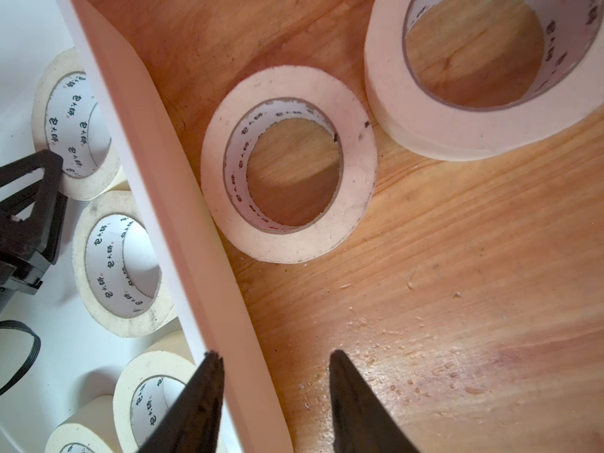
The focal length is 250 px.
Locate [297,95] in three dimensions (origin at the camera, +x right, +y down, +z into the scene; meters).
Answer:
(-0.004, -0.075, 0.156)

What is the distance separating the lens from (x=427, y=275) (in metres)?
0.181

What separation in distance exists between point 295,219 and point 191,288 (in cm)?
9.6

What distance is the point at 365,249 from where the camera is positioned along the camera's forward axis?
188 mm

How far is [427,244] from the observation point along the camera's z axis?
0.588 feet

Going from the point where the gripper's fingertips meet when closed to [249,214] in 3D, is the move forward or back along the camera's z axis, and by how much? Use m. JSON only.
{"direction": "forward", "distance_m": 0.082}

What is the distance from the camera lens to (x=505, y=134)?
0.447 ft

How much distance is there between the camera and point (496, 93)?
16.5cm

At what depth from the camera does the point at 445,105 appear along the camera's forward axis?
14.1cm

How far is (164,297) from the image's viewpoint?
18.2 cm

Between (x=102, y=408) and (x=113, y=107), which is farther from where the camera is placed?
(x=102, y=408)

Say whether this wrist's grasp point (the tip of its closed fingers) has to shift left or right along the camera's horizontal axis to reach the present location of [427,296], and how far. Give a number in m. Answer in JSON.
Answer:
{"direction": "right", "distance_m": 0.093}

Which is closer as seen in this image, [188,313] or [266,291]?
[188,313]

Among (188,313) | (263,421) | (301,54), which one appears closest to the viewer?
(188,313)

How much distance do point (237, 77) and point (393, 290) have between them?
193 mm

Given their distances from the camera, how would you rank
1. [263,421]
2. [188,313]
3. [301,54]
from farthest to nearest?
[301,54]
[263,421]
[188,313]

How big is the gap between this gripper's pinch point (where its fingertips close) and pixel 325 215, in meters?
0.086

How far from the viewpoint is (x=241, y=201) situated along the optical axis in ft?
0.595

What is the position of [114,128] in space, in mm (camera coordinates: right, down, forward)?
(-94, -46, 117)

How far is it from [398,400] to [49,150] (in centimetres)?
34.3

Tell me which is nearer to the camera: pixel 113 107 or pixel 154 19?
pixel 113 107

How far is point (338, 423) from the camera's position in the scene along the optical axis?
0.289 feet

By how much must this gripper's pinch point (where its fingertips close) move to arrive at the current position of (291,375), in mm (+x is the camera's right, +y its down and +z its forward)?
(0, 63, 111)

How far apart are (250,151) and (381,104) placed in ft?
0.330

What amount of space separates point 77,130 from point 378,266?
0.959 ft

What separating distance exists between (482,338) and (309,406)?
0.430 ft

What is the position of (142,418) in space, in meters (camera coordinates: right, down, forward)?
(-0.138, 0.155, 0.208)
